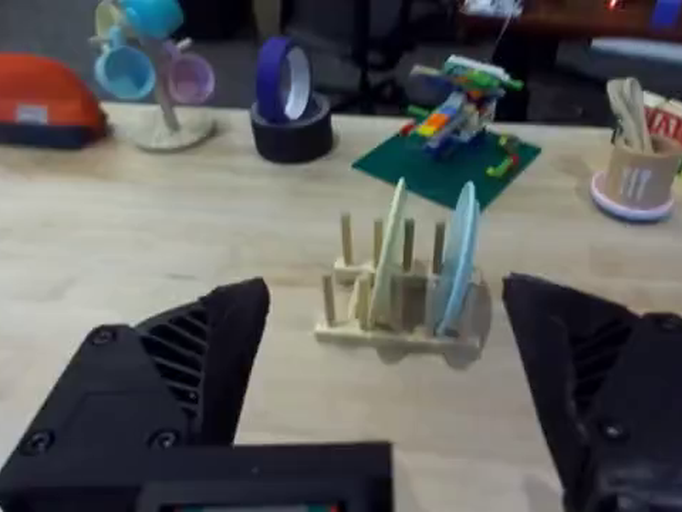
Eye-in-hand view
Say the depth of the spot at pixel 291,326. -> approximately 427 mm
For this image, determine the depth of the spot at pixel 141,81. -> approximately 589 mm
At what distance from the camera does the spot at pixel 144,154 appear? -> approximately 640 mm
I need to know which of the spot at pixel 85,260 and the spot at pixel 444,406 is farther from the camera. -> the spot at pixel 85,260
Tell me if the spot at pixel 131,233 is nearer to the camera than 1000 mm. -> yes
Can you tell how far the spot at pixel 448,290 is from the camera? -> approximately 351 mm
